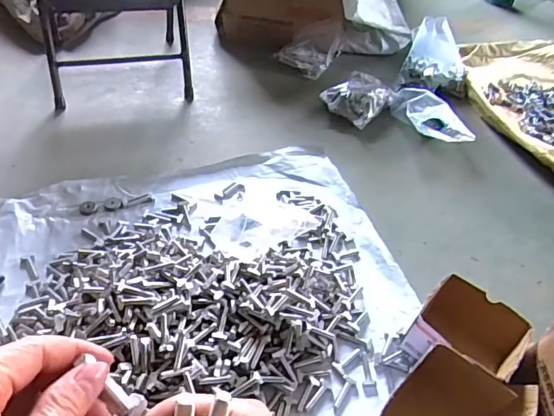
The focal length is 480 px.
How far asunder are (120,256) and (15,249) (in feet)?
0.692

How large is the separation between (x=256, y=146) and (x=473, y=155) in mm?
513

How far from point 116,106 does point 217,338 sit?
71.0 centimetres

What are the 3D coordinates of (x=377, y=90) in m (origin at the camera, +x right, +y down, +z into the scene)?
(0.254, -0.298, 1.225)

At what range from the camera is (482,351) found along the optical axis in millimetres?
783

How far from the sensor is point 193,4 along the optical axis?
1.576m

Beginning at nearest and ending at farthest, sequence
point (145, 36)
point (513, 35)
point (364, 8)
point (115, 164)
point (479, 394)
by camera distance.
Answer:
point (479, 394), point (115, 164), point (364, 8), point (145, 36), point (513, 35)

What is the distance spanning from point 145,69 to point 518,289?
1.031 metres

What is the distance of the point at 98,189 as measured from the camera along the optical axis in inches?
37.76

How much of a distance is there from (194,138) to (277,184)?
233mm

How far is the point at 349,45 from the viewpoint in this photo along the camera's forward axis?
1438 millimetres

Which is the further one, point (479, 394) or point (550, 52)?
point (550, 52)

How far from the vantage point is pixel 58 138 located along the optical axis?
107.6cm

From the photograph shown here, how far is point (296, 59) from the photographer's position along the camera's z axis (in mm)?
1372

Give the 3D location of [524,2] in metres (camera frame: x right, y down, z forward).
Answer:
(0.900, -0.746, 1.755)

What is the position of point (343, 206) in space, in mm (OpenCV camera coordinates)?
(137, -2, 994)

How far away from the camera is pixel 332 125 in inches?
47.76

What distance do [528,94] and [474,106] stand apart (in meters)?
0.181

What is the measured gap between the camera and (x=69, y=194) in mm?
939

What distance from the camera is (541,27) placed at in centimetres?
168.9

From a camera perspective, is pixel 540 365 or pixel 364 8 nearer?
pixel 540 365

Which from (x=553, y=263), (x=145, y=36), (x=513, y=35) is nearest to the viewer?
(x=553, y=263)

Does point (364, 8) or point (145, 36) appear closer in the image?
point (364, 8)
